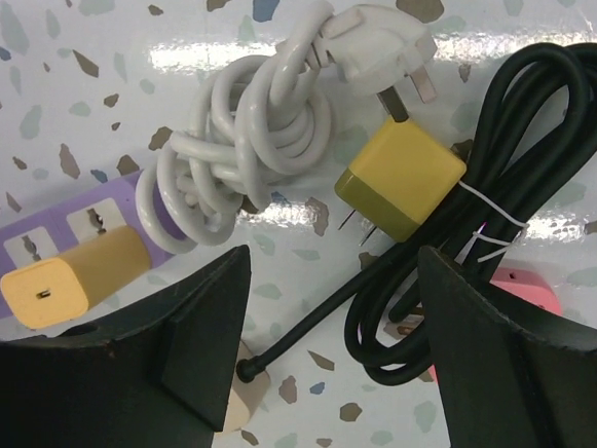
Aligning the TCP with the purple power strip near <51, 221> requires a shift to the left.
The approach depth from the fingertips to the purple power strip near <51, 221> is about 5 cm.
